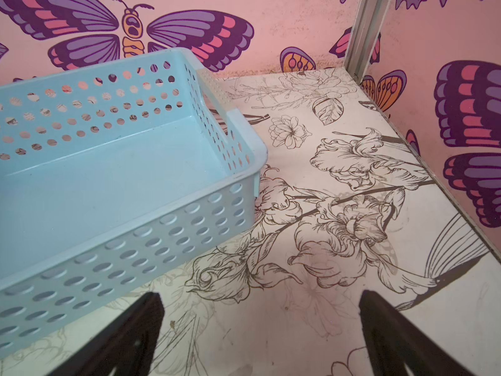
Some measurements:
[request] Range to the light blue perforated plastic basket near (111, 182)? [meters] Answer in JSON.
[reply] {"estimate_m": 0.236}
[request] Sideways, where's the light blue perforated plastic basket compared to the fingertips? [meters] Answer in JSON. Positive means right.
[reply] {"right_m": -0.168}
